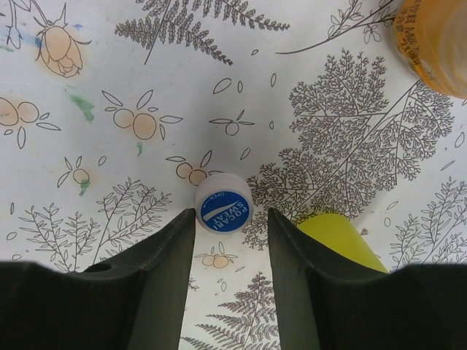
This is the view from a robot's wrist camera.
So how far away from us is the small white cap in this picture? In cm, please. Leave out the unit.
13.6
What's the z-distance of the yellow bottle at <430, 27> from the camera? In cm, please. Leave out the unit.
10.0
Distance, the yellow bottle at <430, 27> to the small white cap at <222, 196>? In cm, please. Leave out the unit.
10.3
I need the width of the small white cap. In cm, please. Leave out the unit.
2.8
